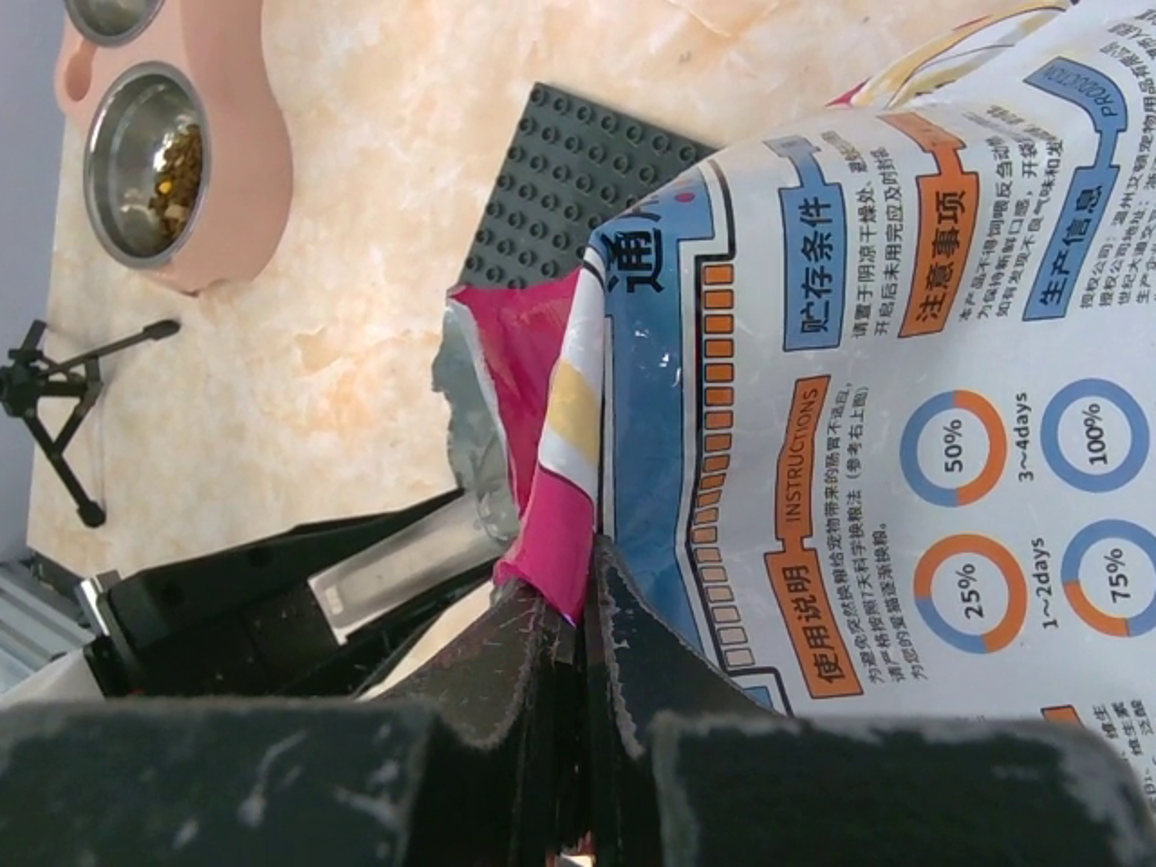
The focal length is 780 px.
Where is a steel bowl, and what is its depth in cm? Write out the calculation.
Location: (149, 109)
Edge pixels: (132, 265), (161, 63)
Size in pixels = sqrt((161 - 132)**2 + (265 - 63)**2) = 204 px
Real size ~ 13.2 cm
Depth = focal length * real size / size in pixels = 780 * 13.2 / 204 = 50.5 cm
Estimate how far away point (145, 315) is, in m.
0.603
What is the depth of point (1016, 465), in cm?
18.7
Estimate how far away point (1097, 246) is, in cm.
18.0
